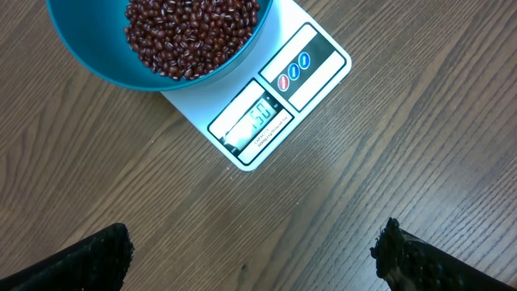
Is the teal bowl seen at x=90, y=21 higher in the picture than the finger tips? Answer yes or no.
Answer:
yes
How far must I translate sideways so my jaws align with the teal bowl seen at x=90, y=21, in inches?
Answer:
5.5 in to the left
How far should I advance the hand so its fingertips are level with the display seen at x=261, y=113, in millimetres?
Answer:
172 mm
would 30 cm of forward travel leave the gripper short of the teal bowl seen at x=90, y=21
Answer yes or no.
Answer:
no
